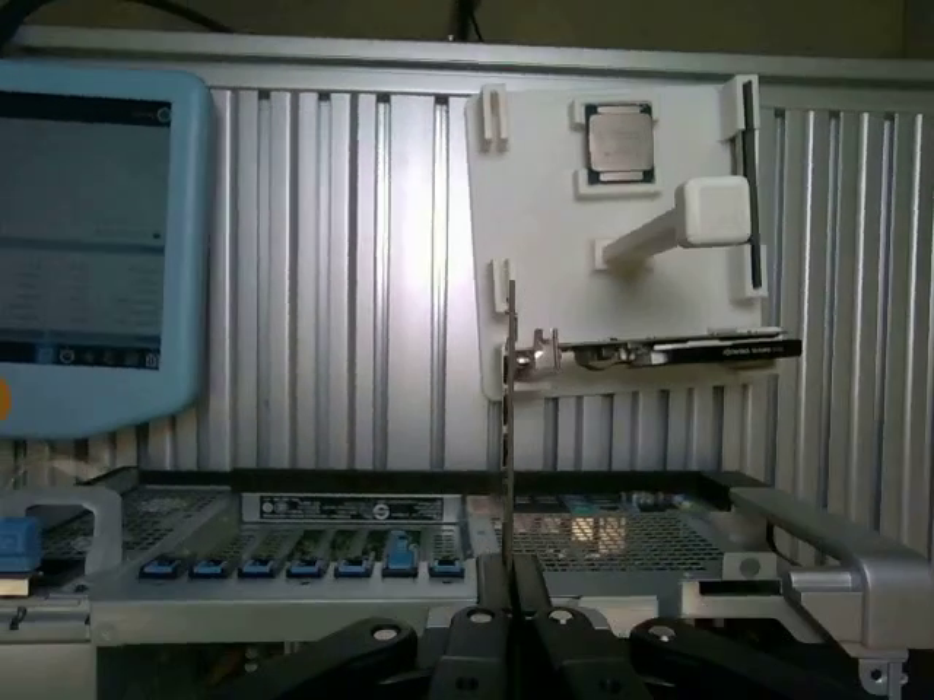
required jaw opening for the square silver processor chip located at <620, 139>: 43 millimeters.
